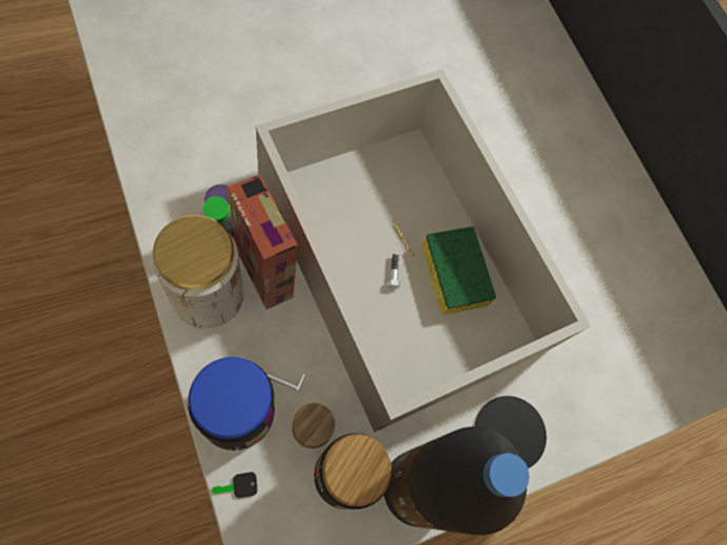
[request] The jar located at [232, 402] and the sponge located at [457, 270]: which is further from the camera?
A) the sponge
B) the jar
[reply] A
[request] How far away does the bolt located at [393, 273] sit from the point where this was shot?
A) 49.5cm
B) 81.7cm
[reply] B
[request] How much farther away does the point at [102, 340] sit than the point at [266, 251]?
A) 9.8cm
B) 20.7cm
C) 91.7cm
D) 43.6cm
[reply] C
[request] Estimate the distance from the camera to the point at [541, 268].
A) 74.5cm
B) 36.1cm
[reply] A
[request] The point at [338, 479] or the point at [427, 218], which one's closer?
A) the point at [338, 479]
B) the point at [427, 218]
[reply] A
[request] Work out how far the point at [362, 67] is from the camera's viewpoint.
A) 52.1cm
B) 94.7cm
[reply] B
